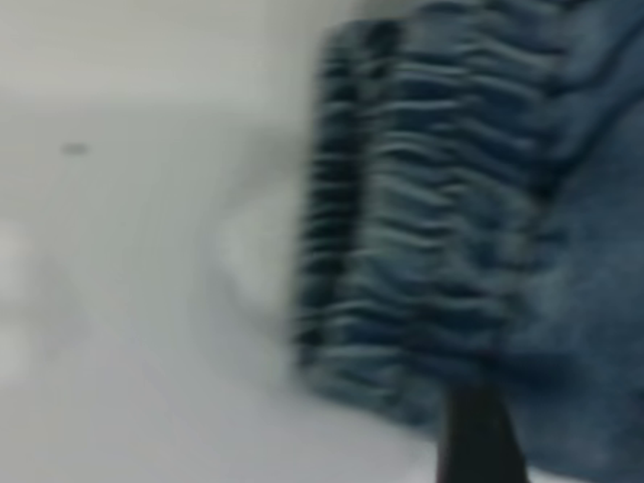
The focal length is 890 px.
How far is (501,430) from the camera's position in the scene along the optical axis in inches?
4.31

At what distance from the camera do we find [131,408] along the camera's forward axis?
0.212 m

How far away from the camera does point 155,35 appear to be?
228mm

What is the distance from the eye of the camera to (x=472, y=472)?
0.100 metres

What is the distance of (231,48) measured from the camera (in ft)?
0.764

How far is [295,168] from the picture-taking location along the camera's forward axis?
232 mm

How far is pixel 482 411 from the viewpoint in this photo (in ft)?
0.378
